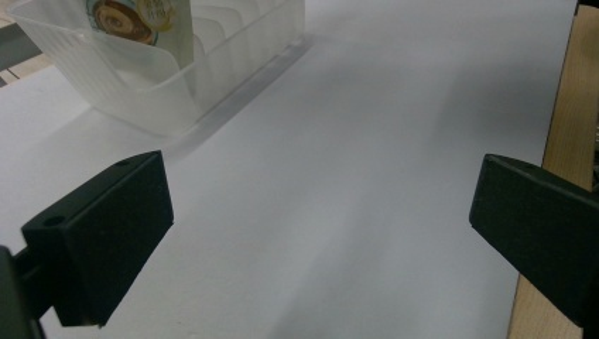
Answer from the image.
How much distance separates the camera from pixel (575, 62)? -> 27cm
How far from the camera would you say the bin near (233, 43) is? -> 25cm
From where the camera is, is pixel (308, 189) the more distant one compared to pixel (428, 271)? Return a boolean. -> true
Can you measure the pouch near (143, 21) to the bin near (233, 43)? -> 7cm
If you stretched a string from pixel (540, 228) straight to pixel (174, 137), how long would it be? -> 24cm
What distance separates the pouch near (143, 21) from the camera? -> 23cm
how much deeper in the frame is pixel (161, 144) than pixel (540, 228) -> 18cm
